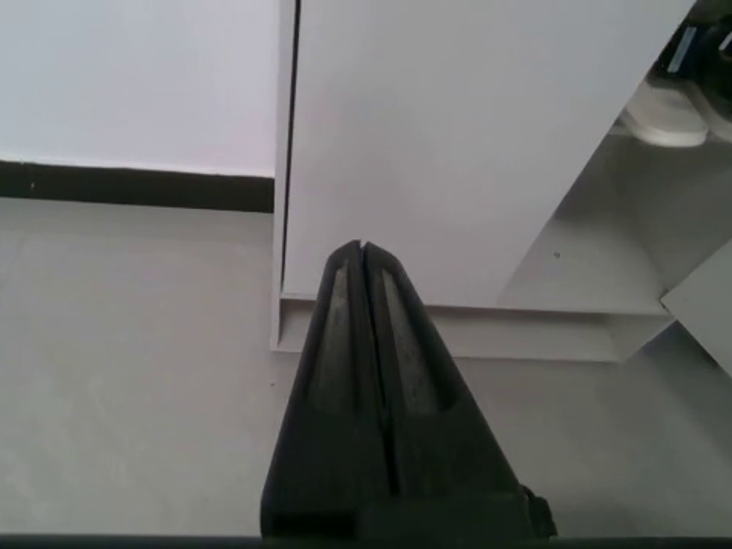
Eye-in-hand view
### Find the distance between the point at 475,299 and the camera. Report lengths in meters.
0.620 m.

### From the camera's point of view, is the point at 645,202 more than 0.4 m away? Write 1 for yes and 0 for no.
1

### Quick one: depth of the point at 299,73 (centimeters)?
Roughly 37.5 cm from the viewpoint.

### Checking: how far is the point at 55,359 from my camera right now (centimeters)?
Looks like 63.5 cm.

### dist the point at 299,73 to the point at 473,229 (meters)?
Roughly 0.246 m in a straight line.

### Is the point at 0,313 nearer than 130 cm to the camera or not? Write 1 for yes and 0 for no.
1

